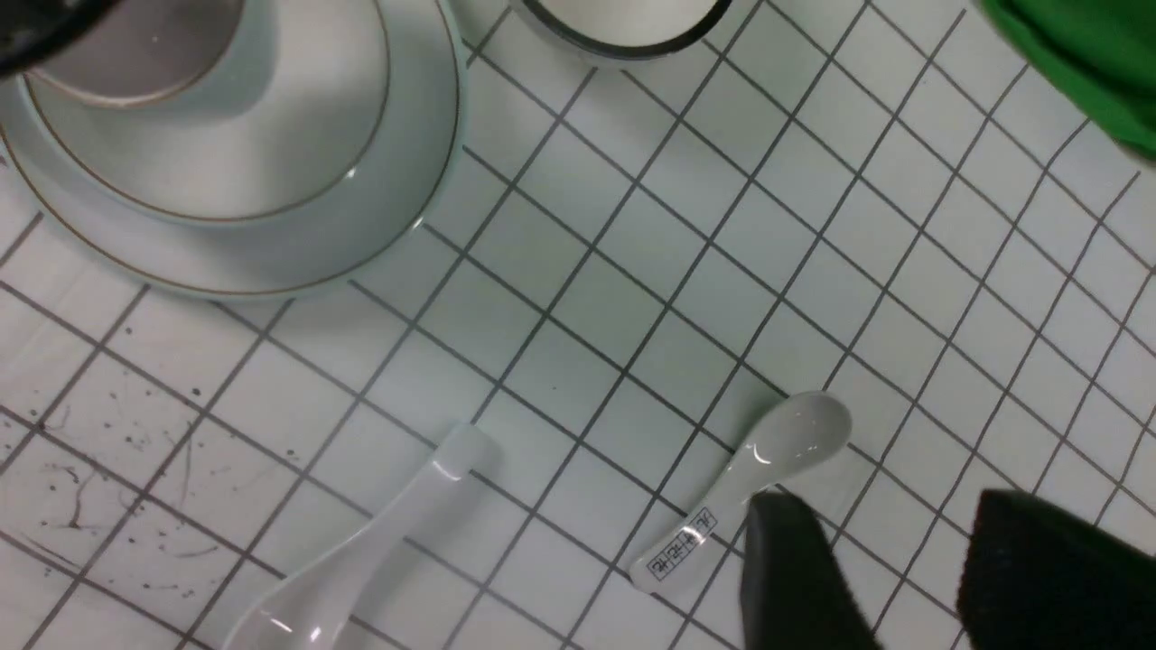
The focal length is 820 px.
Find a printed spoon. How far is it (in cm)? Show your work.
Position in the image: (750, 479)
Edges: (634, 584), (838, 400)
Size in pixels = sqrt((838 - 634)^2 + (584 - 400)^2) = 275 px
Real size ≈ 13.2 cm
Distance = focal length * real size / size in pixels = 820 * 13.2 / 275 = 39.4 cm
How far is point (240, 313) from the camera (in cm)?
34.8
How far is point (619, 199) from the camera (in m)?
0.40
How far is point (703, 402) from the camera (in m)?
0.41
